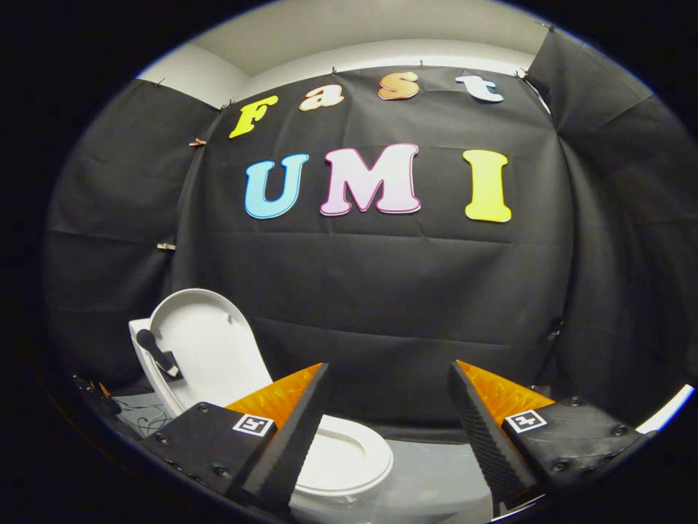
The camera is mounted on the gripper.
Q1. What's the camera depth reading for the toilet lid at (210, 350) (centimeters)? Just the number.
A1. 51.6

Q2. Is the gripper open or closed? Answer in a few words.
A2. It is open.

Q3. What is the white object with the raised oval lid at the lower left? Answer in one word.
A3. Toilet

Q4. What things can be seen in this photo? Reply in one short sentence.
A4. A white toilet, black curtains, colourful cut-out letters and two gripper fingers are in view.

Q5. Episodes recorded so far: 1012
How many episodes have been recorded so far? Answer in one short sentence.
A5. So far, 1012 episodes have been recorded.

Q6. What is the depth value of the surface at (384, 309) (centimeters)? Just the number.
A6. 76.1

